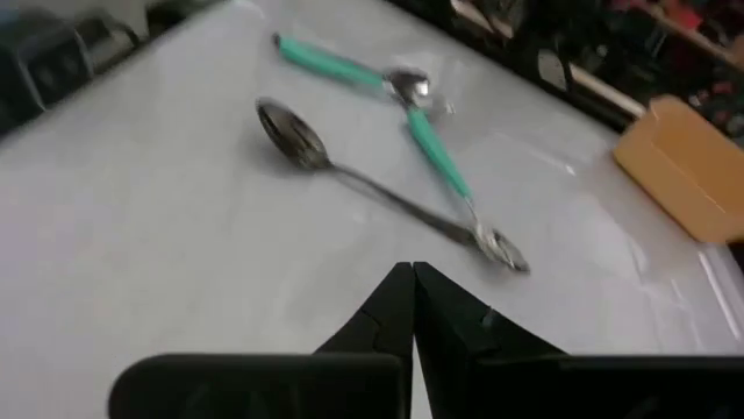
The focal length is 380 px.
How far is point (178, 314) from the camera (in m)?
0.199
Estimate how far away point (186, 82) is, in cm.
30.2
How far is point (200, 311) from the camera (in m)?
0.205
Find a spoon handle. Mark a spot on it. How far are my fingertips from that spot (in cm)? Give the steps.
Where the fingertips would meet: at (409, 276), depth ≈ 10.9 cm
Spoon handle: at (456, 233), depth ≈ 31.8 cm
Ahead = object depth - fingertip depth = 31.8 - 10.9 = 20.9 cm
Right of the fingertips ≈ 5.9 cm
Down from the fingertips ≈ -0.1 cm
Distance = √(ahead² + right² + down²) = √(20.9² + 5.9² + (-0.1)²) = 21.7 cm
